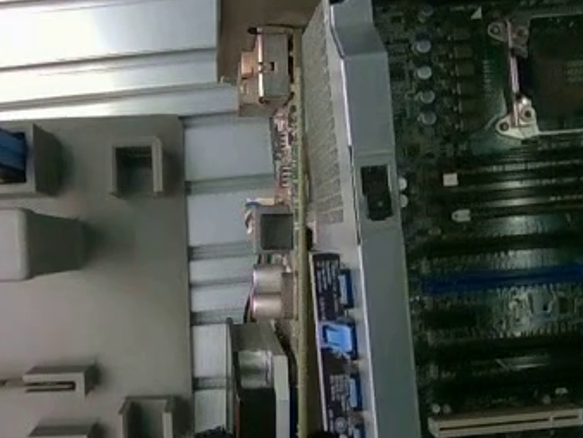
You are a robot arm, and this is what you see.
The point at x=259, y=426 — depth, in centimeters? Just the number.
14
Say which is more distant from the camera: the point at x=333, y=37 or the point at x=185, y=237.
point at x=185, y=237
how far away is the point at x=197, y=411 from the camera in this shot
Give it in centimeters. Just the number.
41
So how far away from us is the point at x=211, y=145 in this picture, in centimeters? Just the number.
41
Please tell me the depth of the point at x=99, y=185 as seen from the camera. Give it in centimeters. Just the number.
40
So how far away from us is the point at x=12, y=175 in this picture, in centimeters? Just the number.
35
